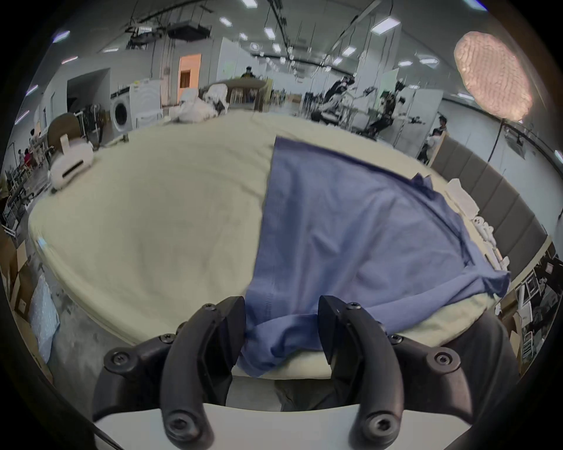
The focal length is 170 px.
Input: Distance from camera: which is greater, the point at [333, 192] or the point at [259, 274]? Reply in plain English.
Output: That's the point at [333, 192].
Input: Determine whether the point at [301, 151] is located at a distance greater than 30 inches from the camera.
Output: No
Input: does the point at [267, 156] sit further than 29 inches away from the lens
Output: No
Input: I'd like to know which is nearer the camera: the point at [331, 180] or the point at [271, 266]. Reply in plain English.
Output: The point at [271, 266] is in front.
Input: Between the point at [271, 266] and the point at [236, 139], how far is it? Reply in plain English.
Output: It comes to 15.0 inches.
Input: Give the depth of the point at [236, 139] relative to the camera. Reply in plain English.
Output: 15.6 inches.
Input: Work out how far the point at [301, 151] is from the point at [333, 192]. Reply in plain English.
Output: Looks like 6.9 inches.
